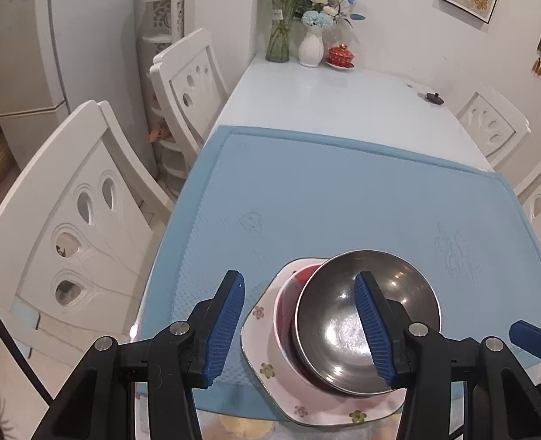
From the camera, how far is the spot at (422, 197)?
About 44.7 cm from the camera.

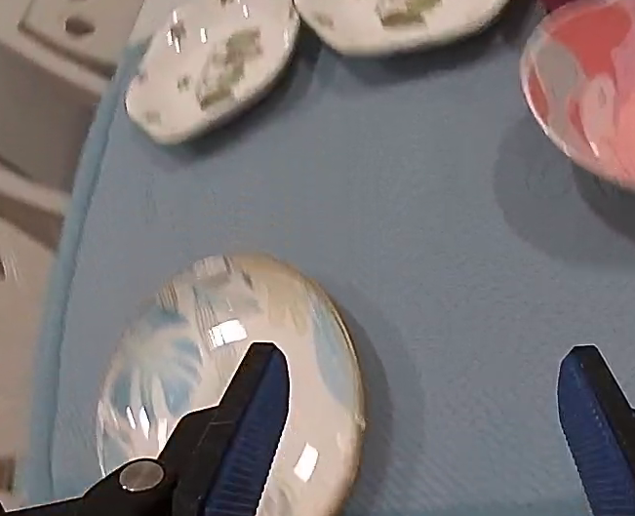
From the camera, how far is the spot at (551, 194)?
About 31.8 cm from the camera.

